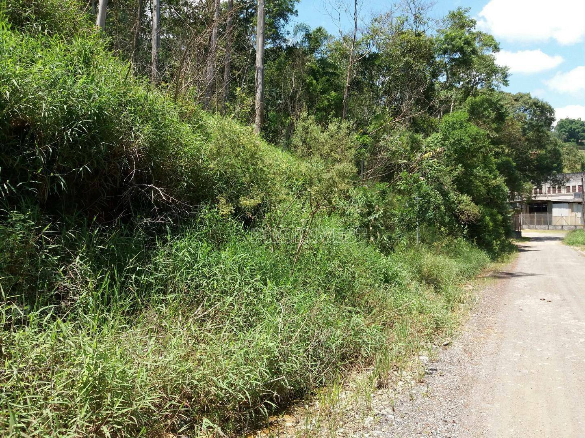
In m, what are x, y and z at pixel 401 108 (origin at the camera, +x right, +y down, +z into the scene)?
(5.08, -5.14, 17.86)

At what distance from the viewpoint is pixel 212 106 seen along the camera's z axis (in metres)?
10.9

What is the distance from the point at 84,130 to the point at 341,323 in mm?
4112

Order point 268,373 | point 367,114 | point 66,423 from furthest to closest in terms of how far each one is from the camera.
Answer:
point 367,114 > point 268,373 > point 66,423

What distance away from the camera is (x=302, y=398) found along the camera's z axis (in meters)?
4.27

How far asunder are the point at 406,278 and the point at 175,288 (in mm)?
5002

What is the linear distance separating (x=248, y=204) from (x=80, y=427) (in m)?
3.82

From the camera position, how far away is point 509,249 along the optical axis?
1888 centimetres

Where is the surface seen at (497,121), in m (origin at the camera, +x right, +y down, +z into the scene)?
(11.06, -5.26, 20.70)

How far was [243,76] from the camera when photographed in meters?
19.3

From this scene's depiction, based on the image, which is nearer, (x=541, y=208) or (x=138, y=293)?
(x=138, y=293)

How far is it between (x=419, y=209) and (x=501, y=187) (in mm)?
8589

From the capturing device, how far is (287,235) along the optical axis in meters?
6.91

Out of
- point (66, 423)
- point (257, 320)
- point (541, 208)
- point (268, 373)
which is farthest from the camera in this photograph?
point (541, 208)

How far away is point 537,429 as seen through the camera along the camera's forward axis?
344cm

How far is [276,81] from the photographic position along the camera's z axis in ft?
73.9

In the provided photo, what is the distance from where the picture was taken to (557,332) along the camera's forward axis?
619cm

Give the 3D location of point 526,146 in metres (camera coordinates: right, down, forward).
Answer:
(20.35, -6.30, 33.41)

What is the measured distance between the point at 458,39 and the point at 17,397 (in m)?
22.3

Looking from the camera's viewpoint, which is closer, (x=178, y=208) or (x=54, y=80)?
(x=54, y=80)

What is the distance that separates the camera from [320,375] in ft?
14.8

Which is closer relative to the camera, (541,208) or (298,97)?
(298,97)

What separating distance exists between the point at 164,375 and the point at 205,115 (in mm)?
5682
